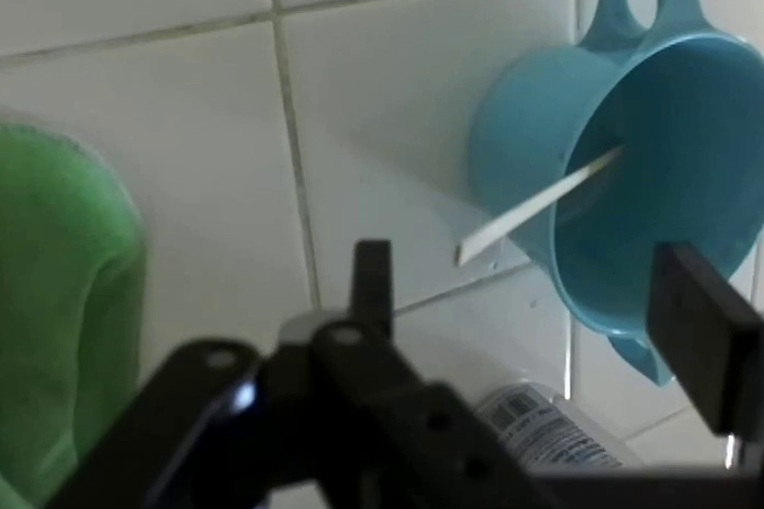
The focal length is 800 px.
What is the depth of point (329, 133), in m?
0.253
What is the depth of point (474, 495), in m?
0.082
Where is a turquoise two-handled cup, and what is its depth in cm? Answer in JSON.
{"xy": [689, 153], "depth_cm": 27.8}
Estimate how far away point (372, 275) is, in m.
0.145
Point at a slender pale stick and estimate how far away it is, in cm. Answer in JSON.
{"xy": [539, 205], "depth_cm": 22.9}
